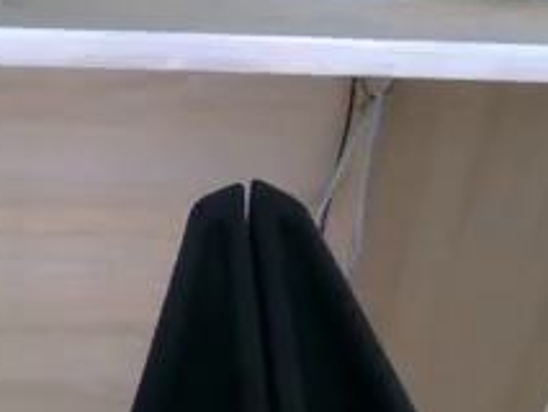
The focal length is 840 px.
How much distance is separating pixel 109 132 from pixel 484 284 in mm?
452

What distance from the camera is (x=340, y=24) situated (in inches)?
15.42

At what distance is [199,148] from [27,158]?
7.69 inches

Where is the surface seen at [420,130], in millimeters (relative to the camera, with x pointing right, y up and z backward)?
(131, 69, -802)

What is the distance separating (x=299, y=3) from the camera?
0.410 meters

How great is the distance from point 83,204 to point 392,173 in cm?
35.8

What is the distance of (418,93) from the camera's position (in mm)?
813

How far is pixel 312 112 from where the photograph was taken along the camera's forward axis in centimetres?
93.6

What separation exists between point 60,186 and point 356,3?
2.006 ft

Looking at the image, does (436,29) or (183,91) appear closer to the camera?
(436,29)

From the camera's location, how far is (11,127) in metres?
0.894

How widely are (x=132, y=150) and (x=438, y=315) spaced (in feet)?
1.273

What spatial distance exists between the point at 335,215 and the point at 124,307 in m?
0.304

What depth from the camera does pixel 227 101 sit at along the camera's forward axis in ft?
2.996

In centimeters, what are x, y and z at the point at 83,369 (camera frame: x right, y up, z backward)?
(-27.1, -22.9, -112.9)

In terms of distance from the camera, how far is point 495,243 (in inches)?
25.34

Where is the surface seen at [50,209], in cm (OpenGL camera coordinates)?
(-27.1, -0.6, -96.5)

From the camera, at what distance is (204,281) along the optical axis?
3.65 inches

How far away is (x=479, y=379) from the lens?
0.673 m
